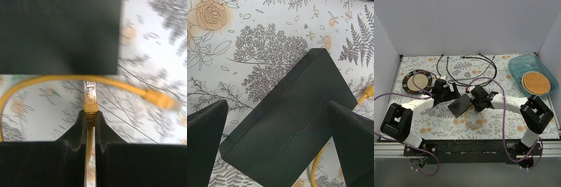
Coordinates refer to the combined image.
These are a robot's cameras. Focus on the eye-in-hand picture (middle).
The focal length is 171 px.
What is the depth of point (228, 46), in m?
0.168
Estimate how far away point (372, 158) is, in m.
0.078
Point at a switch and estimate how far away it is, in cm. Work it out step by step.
Position in the image: (290, 122)
Edge pixels: (246, 174), (341, 75)
Apparent size = √((341 - 246)² + (174 - 75)²) = 137 px
Real size ≈ 15.2 cm
Depth = focal length × real size / apparent size = 171 × 15.2 / 137 = 19.0 cm
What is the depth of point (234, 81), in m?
0.177
